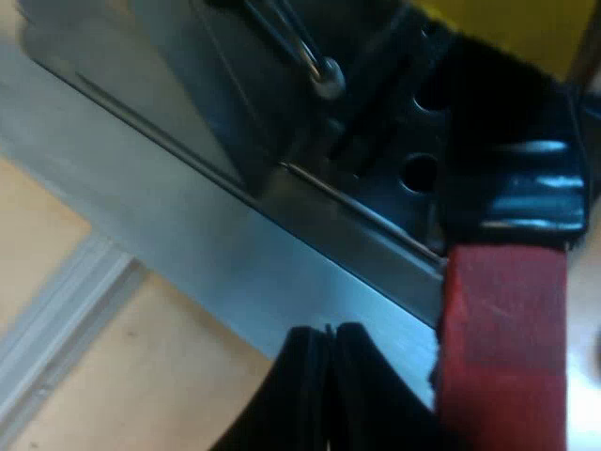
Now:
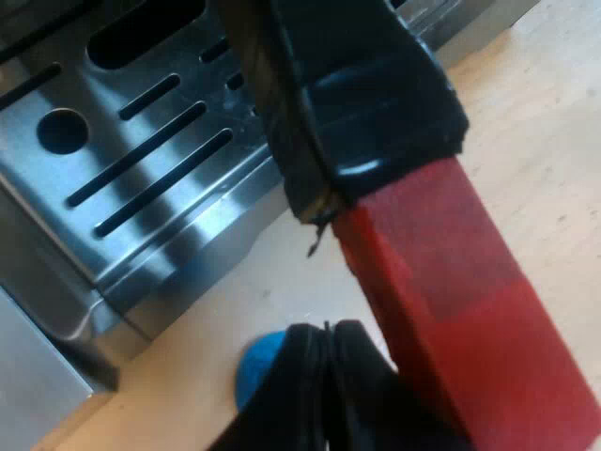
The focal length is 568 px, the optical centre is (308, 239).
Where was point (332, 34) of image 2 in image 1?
moved
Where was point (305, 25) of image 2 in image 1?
moved
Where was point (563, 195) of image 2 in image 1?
out of view
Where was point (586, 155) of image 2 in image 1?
out of view
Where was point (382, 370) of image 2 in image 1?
on the gripper
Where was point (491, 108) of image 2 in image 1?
out of view
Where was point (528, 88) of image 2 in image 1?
out of view
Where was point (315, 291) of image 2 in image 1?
out of view
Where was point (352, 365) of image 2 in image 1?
on the gripper
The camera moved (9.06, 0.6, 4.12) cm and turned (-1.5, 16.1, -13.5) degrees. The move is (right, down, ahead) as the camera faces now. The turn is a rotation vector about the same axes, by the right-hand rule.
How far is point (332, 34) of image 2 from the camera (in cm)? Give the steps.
Match in image 1: it moved, so can't triangulate
Depth: about 7.8 cm
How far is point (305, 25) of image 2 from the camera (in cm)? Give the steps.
Match in image 1: it moved, so can't triangulate
Depth: about 7.8 cm
